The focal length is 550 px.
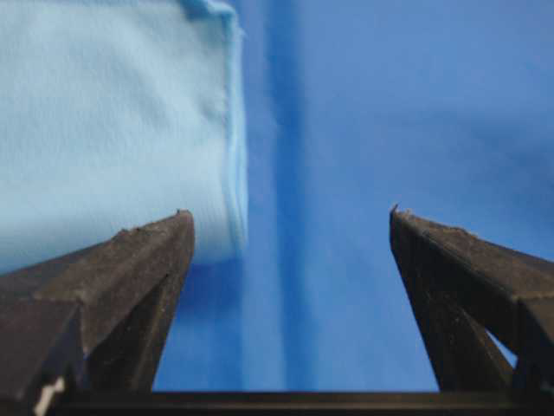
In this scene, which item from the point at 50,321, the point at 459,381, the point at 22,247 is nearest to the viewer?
the point at 50,321

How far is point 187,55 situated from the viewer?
10.41 inches

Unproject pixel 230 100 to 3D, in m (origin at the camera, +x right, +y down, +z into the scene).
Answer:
(-0.017, -0.050, 0.264)

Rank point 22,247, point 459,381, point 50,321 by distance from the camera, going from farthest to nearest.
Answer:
point 22,247 > point 459,381 > point 50,321

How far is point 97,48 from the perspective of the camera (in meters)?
0.260

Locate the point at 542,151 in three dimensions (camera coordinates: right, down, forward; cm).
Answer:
(14.4, -2.8, 28.6)

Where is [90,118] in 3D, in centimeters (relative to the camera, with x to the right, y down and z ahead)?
(-8.0, -3.9, 25.0)

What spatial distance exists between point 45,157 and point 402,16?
7.70 inches

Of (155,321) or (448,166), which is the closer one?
(155,321)

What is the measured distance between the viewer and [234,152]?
0.255m

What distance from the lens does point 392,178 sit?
0.887 ft

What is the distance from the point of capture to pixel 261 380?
0.777 ft

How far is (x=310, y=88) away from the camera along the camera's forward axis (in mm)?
277

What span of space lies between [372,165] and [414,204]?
0.027 metres

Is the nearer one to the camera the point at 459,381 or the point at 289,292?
the point at 459,381

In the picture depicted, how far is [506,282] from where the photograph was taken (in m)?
0.092

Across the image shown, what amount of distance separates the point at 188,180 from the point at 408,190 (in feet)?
0.351

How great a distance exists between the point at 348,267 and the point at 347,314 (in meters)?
0.021

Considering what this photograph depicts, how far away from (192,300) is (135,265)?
14.3cm

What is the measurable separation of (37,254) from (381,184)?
0.524ft

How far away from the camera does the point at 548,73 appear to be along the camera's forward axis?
300 millimetres

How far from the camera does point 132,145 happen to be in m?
0.248

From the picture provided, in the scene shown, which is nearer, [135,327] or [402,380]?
[135,327]
